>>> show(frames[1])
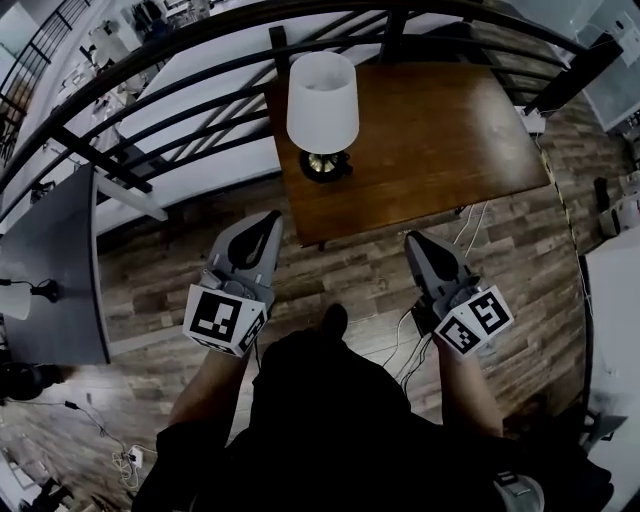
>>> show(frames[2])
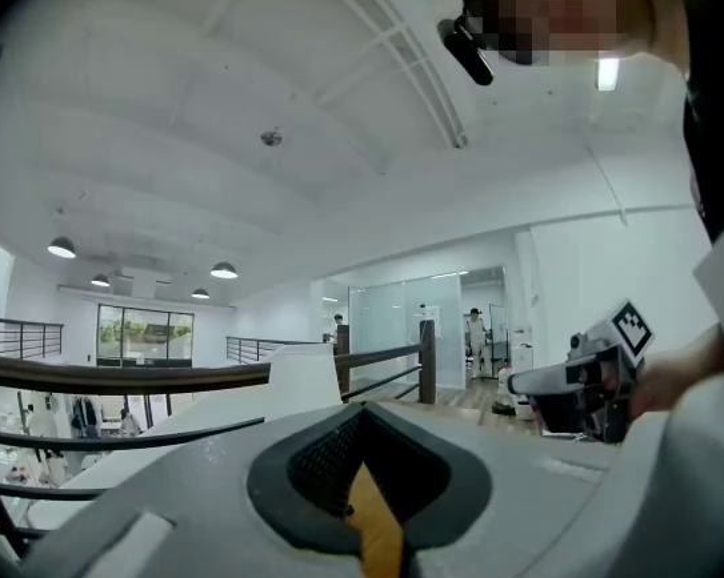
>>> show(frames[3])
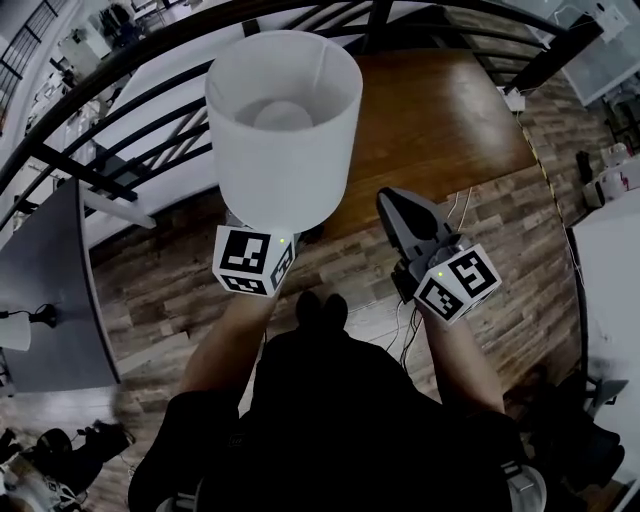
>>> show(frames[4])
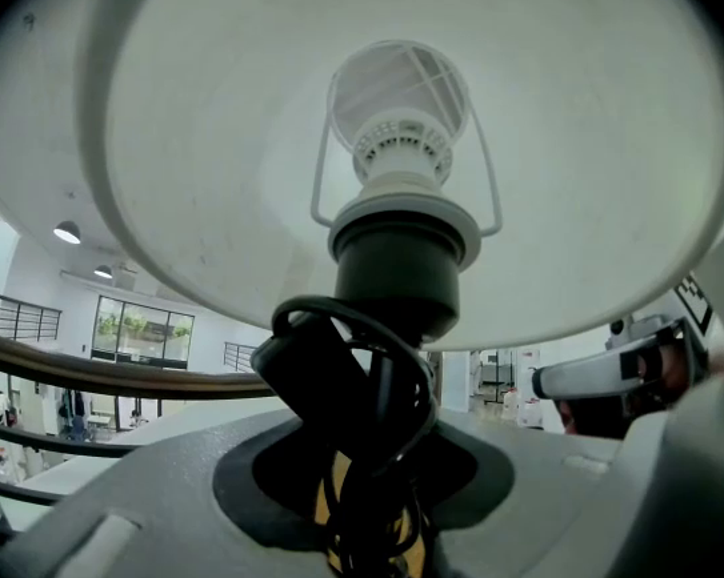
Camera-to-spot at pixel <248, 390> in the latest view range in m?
~0.57 meters
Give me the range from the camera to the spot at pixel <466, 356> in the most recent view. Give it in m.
~3.56 meters
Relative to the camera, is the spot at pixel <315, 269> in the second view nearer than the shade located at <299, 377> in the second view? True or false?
false
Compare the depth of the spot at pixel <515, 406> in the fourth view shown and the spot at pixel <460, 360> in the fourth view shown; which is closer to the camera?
the spot at pixel <515, 406> in the fourth view shown
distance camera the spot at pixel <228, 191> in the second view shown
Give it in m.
~3.22 meters
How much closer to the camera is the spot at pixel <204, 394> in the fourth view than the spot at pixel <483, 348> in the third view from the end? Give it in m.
3.82 meters
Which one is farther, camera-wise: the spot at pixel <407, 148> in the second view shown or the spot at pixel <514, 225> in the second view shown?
the spot at pixel <407, 148> in the second view shown
